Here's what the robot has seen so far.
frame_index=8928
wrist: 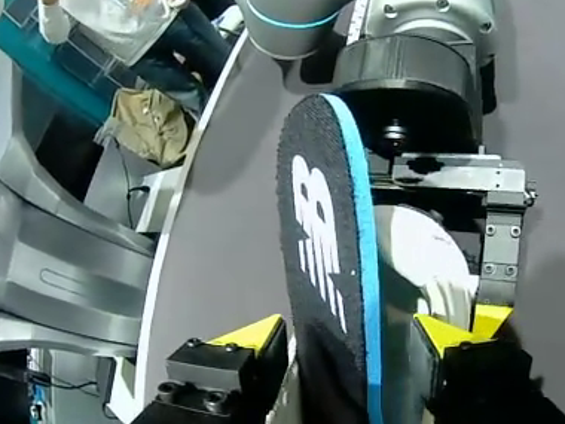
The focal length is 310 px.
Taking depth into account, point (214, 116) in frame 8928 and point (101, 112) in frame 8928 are 187.8 centimetres apart.
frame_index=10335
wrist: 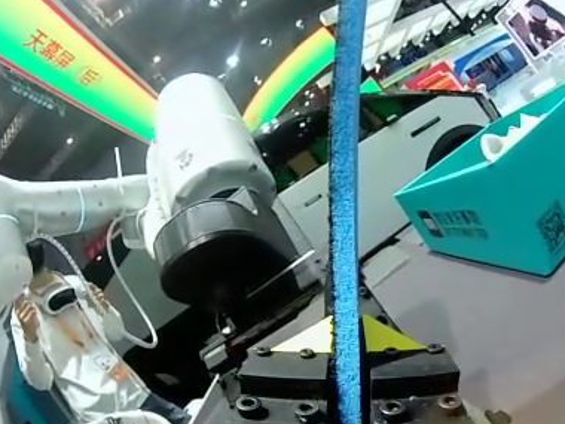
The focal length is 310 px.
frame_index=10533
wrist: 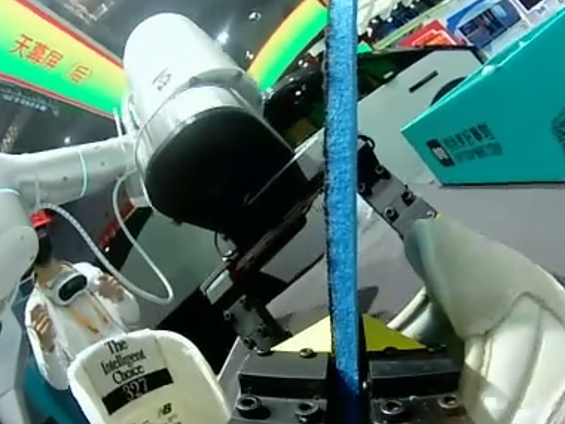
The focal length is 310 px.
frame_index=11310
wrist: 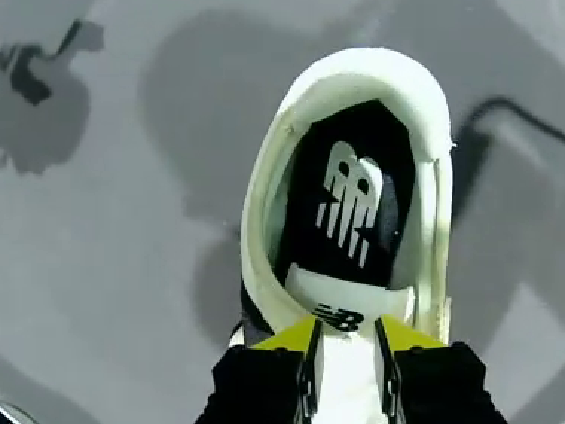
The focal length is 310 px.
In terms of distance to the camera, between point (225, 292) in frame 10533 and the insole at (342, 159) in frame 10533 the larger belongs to point (225, 292) in frame 10533.
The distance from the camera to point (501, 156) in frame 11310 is 18.1 centimetres.
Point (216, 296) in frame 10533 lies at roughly 18.7 centimetres from the camera.
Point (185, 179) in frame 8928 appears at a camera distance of 45.9 centimetres.
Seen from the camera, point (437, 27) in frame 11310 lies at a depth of 17.4 centimetres.
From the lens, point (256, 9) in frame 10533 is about 615.2 centimetres away.
